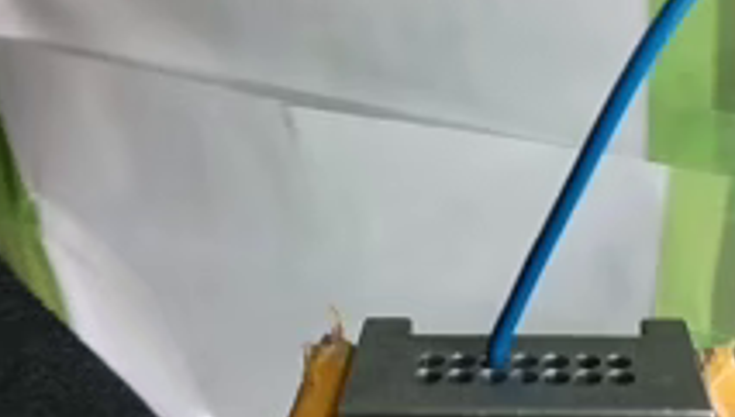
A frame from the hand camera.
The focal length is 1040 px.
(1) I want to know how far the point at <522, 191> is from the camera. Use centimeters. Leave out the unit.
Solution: 47.4
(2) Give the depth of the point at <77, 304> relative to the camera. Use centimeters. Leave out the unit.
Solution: 66.9
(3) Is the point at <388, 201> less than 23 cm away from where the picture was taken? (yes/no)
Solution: No
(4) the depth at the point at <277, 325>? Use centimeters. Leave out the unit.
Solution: 60.9
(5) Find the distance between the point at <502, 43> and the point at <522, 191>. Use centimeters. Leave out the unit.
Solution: 7.0
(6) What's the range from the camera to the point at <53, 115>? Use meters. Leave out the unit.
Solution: 0.600
